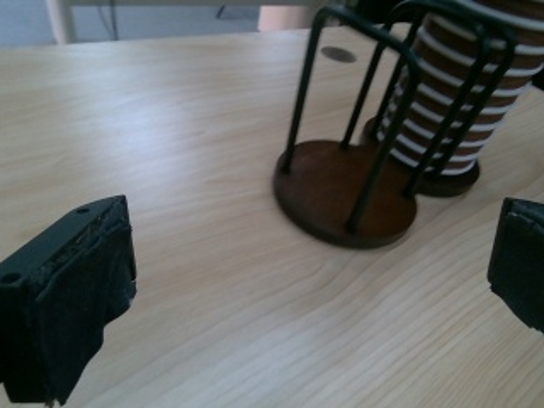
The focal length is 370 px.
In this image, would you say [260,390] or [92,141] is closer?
[260,390]

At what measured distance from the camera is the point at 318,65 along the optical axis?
447 millimetres

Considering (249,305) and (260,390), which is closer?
(260,390)

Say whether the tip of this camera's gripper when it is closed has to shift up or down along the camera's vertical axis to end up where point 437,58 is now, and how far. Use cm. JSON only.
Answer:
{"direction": "up", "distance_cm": 10.5}

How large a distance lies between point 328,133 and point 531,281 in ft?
0.897

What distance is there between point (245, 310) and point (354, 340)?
0.199 feet

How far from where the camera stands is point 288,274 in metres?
0.221

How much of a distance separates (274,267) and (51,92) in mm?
249

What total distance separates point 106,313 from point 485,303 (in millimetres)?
229

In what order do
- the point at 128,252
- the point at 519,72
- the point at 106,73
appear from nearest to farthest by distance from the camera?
the point at 128,252
the point at 519,72
the point at 106,73

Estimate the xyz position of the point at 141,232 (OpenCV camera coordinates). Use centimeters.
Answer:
(-7.9, 1.7, 22.5)

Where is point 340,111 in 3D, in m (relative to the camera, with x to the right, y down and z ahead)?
(0.070, -0.094, 0.373)

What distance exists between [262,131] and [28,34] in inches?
76.34

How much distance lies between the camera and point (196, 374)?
0.172 meters

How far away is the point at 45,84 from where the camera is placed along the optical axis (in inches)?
12.62

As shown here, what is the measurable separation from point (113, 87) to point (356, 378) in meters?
0.308

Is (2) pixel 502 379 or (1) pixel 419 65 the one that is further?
(2) pixel 502 379

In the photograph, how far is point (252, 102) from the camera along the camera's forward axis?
0.357m

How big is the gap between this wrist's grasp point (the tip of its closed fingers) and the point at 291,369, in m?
0.100

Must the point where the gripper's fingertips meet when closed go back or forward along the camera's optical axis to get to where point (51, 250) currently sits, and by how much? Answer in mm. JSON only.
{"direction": "back", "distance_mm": 49}

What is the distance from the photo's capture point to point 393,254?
0.246m

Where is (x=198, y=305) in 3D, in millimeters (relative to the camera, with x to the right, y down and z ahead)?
(-40, 54, 197)

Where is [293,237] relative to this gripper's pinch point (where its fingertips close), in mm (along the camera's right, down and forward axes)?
(4, 14, 129)

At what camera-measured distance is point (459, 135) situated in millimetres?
260

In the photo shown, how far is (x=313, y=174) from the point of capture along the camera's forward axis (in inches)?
10.73

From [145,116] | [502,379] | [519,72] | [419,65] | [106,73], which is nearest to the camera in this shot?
[419,65]

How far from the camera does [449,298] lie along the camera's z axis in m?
0.228
